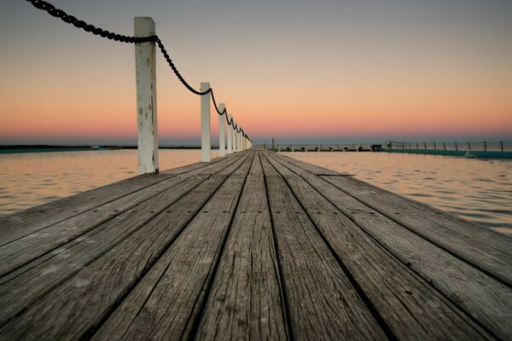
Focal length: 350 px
1. Next: overall length of the tall white post @ (147, 97).
1.14 m
2. I'm about to grab the tall white post @ (147, 97). How wide is it?
0.14 m
